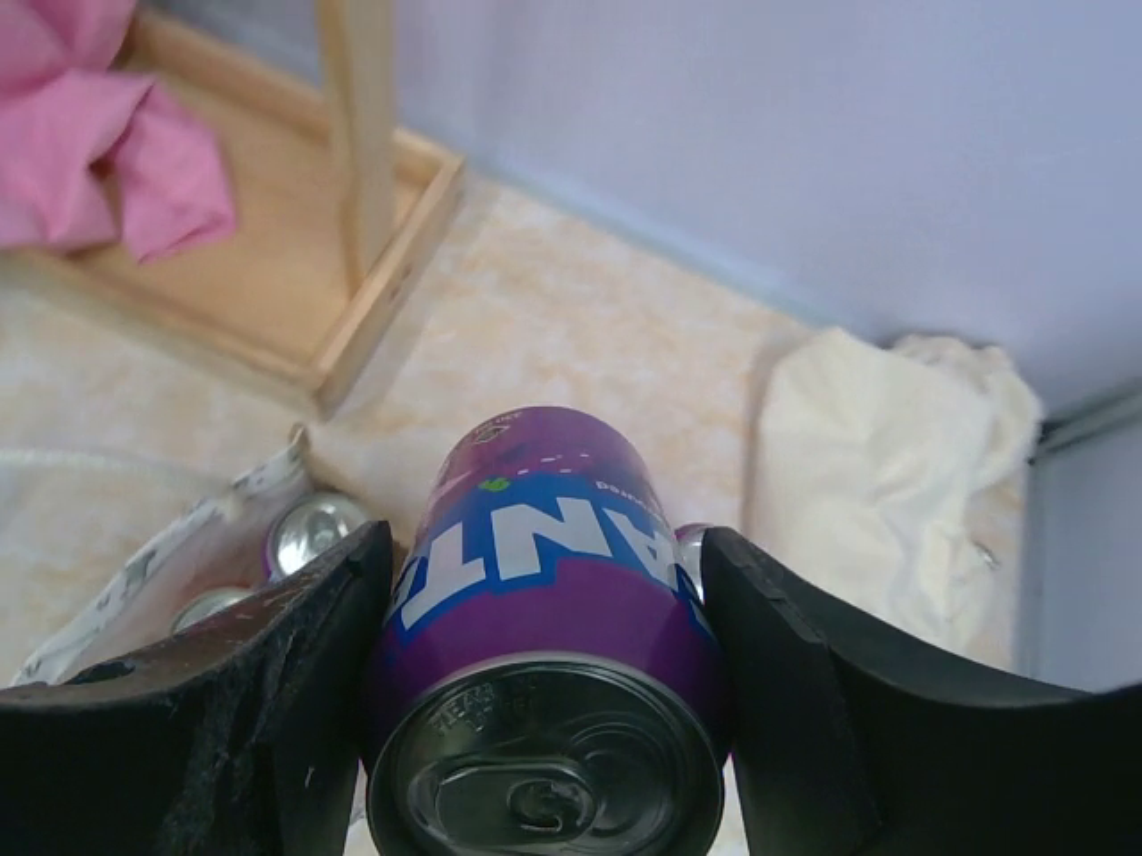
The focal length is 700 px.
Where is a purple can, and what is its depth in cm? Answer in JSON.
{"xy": [548, 691], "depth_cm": 9.4}
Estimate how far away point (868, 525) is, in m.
0.52
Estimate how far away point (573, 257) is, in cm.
61.0
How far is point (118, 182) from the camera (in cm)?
50.8
